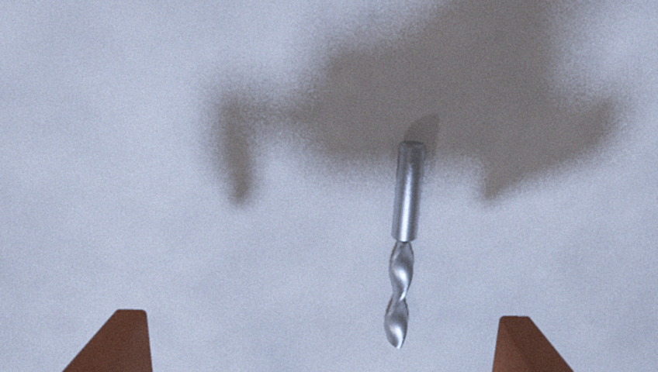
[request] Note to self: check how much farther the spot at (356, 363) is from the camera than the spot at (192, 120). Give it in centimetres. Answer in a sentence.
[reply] Subtracting the depth of the spot at (192, 120) from that of the spot at (356, 363) gives 4 centimetres.
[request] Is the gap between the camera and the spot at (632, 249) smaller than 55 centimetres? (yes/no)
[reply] Yes.
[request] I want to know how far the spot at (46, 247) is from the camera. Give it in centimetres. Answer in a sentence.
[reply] Measured from the camera, the spot at (46, 247) is 23 centimetres away.
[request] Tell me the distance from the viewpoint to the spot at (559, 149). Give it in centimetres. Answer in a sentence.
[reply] The z-distance from the camera to the spot at (559, 149) is 22 centimetres.
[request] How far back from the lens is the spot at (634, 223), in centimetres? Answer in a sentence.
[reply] The spot at (634, 223) appears at a camera distance of 24 centimetres.
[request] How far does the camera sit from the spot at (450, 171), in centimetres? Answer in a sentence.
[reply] The depth of the spot at (450, 171) is 22 centimetres.
